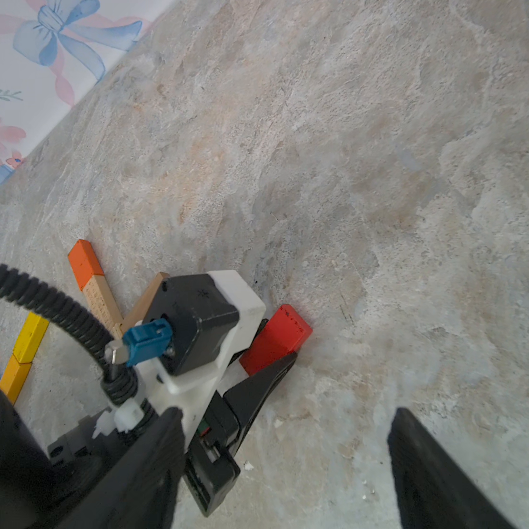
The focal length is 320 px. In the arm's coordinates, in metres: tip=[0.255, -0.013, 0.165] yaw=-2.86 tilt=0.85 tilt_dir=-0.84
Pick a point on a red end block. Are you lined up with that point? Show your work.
Red end block: at (286, 333)
Going straight down, the gripper lands at: (390, 376)
Error right in the picture ~ -0.076 m
Error up in the picture ~ 0.028 m
Picture right, in the arm's axes = (cos(yaw), sin(yaw)) = (cos(-2.86), sin(-2.86)) = (-0.961, -0.278)
Picture up, in the arm's axes = (-sin(yaw), cos(yaw)) = (0.278, -0.961)
Move = error right * picture right + error up * picture up = -0.076 * (-0.961, -0.278) + 0.028 * (0.278, -0.961) = (0.081, -0.006) m
Target = tip + move = (0.255, -0.013) + (0.081, -0.006) = (0.336, -0.019) m
Length of the move = sqrt(0.081**2 + (-0.006)**2) = 0.081 m
Lined up (within 0.02 m)? 0.081 >= 0.02, so no
